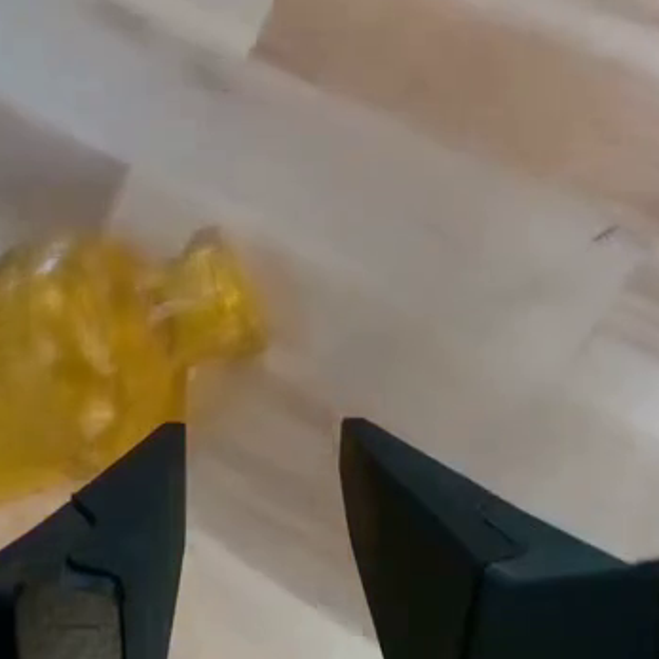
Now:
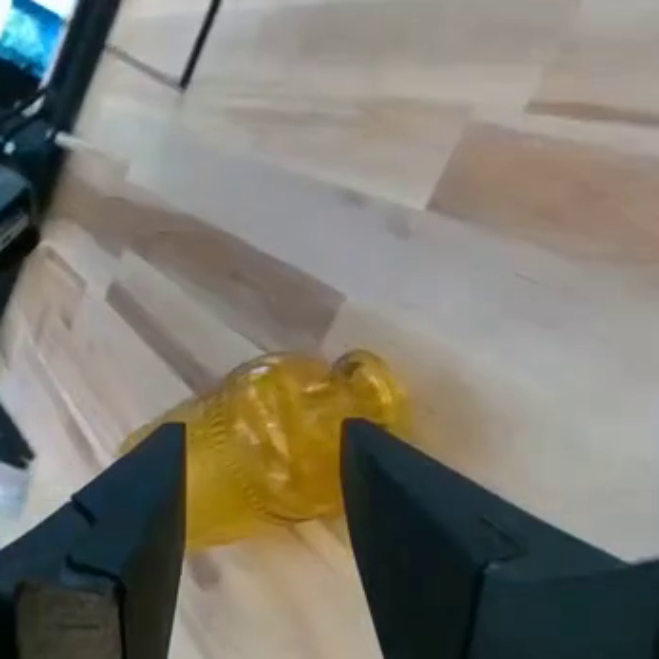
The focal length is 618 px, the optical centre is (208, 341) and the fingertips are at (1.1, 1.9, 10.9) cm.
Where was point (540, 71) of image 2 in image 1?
out of view
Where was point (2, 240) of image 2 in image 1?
out of view
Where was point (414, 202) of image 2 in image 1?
[232, 42]
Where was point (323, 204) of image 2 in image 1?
[79, 23]
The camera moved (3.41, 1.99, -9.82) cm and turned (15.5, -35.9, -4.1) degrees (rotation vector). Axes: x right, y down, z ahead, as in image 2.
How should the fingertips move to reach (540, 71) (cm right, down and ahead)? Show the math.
Same point in image 1: out of view, so can't triangulate
Depth by eye ≈ 22.1 cm
Right of the camera ≈ 12.0 cm
Down from the camera ≈ -9.8 cm
From the fingertips = (right, down, depth) - fingertips = (12.0, -9.8, 22.1) - (1.1, 1.9, 10.9) = (10.9, -11.7, 11.2) cm
Between the fingers? no
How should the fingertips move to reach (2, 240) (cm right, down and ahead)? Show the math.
Same point in image 1: out of view, so can't triangulate
Depth by eye ≈ 29.2 cm
Right of the camera = (x - centre x) · depth / focal length = (2 - 208) · 29.2 / 618 = -9.7 cm
Down from the camera = (y - centre y) · depth / focal length = (240 - 341) · 29.2 / 618 = -4.8 cm
From the fingertips = (right, down, depth) - fingertips = (-9.7, -4.8, 29.2) - (1.1, 1.9, 10.9) = (-10.8, -6.7, 18.3) cm
Between the fingers? no
